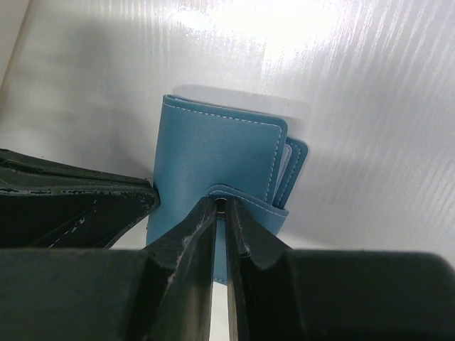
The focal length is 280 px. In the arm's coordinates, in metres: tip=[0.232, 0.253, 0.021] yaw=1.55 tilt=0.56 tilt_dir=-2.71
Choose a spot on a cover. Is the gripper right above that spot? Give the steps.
Cover: at (213, 148)
Where the gripper would land: (228, 191)
Error right in the image ≈ -0.005 m
Error up in the image ≈ 0.030 m
Image right, in the arm's axes = (cos(yaw), sin(yaw)) = (cos(1.55), sin(1.55)) = (0.021, 1.000)
Image up, in the arm's axes = (-sin(yaw), cos(yaw)) = (-1.000, 0.021)
Move = error right × image right + error up × image up = -0.005 × (0.021, 1.000) + 0.030 × (-1.000, 0.021) = (-0.030, -0.004) m
Target = tip + move = (0.232, 0.253) + (-0.030, -0.004) = (0.202, 0.249) m
Distance to move = √((-0.030)² + (-0.004)²) = 0.030 m
Lined up (within 0.02 m)? 0.030 ≥ 0.02, so no
